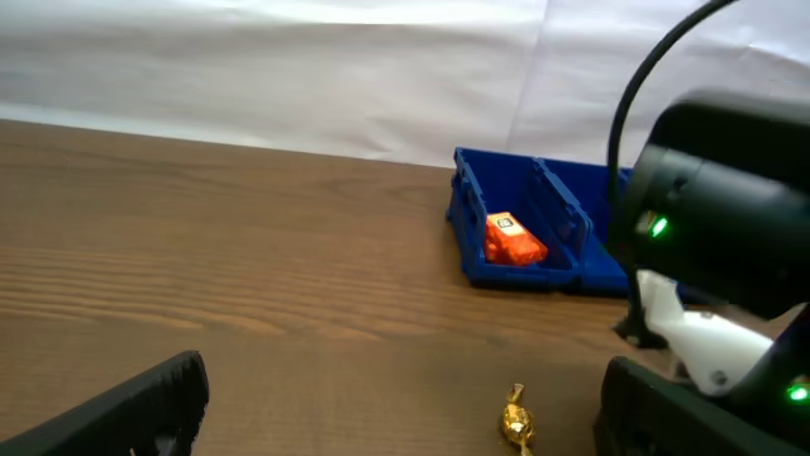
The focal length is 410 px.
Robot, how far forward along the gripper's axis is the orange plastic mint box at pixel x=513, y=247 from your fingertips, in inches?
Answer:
About 10.7 in along the axis.
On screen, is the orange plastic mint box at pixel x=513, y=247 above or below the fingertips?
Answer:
In the camera image, the orange plastic mint box at pixel x=513, y=247 is above the fingertips.
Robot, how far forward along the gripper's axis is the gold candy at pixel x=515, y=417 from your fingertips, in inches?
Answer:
About 4.7 in along the axis.
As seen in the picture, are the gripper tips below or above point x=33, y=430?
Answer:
The gripper tips appear above point x=33, y=430 in the picture.
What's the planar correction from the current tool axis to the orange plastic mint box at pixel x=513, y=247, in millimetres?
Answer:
It's 92 mm right and 114 mm down in the gripper's frame.
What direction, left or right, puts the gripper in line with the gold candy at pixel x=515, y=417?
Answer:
Right for the gold candy at pixel x=515, y=417.
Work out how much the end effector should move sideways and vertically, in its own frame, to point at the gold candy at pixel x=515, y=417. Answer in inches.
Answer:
The sideways and vertical offset from the gripper's axis to the gold candy at pixel x=515, y=417 is 2.8 in right and 6.1 in down.
